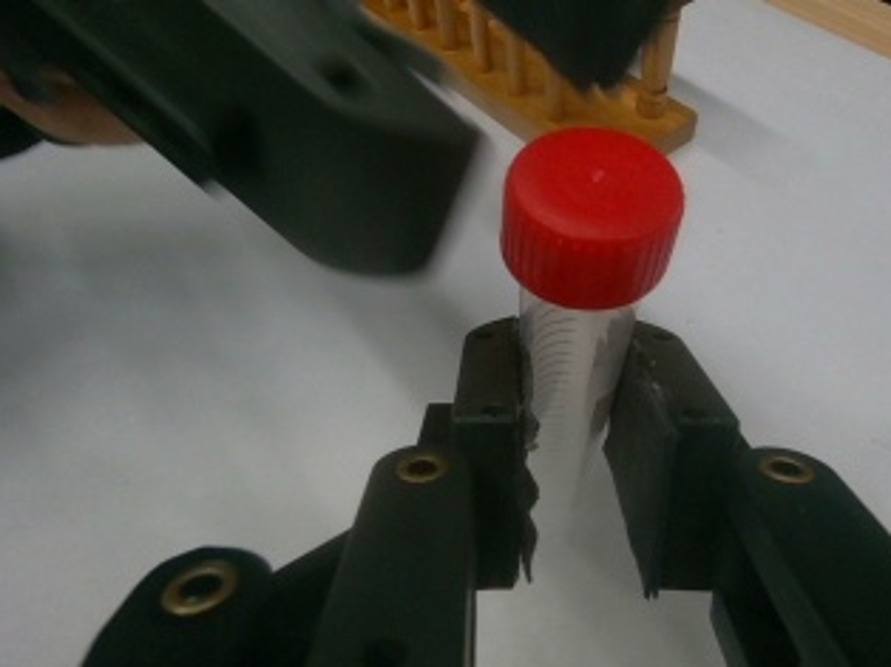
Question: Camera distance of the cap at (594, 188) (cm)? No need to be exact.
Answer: roughly 6 centimeters

